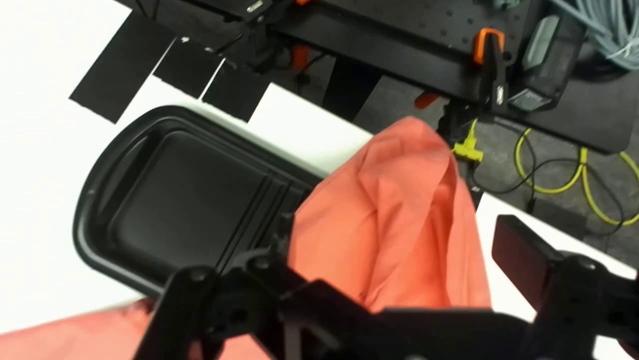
Operator: How far apart, point to point, are the point at x=138, y=17 and the sweatshirt at x=384, y=215? Use cm. Number only.
Robot: 31.0
Operator: depth of the point at x=107, y=260
Use cm. Number only.
Robot: 29.9
Operator: depth from camera for the point at x=468, y=96
Use cm. Number only.
Robot: 42.1
Operator: When you look at this photo, can you tell me which of the two, the point at x=556, y=44 or the sweatshirt at x=384, y=215, is positioned farther away from the camera that took it?
Robot: point at x=556, y=44
Operator: What distance separates the point at x=223, y=191 from the camera? Use cm. Number only.
Robot: 34.6
Operator: Quick check: how far is the point at x=521, y=99 from the point at x=621, y=194? Use cm. Number only.
Robot: 125.9
